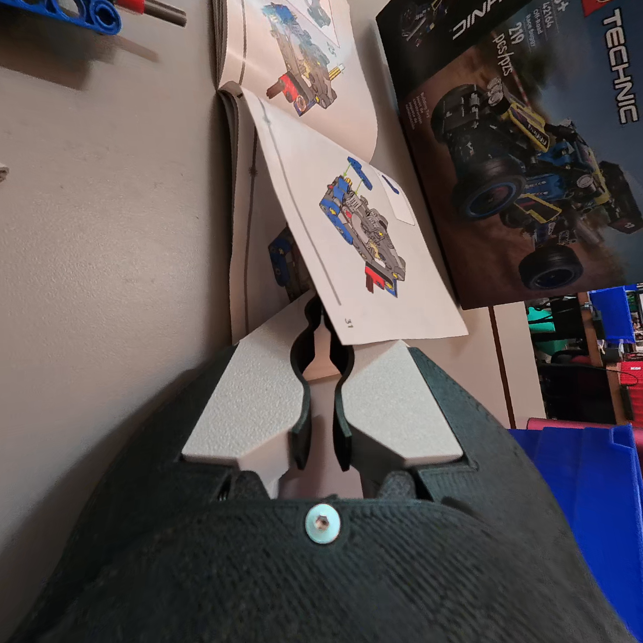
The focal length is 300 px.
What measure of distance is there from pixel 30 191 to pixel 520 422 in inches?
18.63

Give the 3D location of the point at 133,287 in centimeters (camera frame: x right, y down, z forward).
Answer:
(-6.3, -1.2, 9.9)

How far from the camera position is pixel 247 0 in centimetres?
12.9

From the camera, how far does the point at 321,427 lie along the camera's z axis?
0.486 ft

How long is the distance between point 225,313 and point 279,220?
1.77 inches

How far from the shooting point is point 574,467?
0.629 feet

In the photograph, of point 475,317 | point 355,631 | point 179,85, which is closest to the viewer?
point 355,631

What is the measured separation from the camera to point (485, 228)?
24.0 centimetres

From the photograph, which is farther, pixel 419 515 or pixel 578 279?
pixel 578 279

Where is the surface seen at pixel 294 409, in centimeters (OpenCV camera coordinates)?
(-0.7, 2.2, 7.4)

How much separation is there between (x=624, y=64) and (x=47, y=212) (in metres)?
0.286

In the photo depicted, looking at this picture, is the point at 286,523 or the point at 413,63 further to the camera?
the point at 413,63

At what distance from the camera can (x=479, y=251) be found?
9.85 inches

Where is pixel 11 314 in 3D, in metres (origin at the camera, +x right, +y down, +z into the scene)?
(-0.082, -0.002, 0.079)

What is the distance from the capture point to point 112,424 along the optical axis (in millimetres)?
91

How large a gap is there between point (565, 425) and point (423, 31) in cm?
43.9

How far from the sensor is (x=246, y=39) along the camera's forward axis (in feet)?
0.419

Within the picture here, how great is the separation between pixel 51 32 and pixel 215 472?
0.458 ft

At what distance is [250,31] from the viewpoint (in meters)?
0.129

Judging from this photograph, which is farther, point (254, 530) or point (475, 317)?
point (475, 317)

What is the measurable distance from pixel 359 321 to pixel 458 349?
211 millimetres

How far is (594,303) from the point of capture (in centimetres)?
127.5

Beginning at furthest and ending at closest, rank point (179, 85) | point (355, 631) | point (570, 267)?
point (570, 267)
point (179, 85)
point (355, 631)
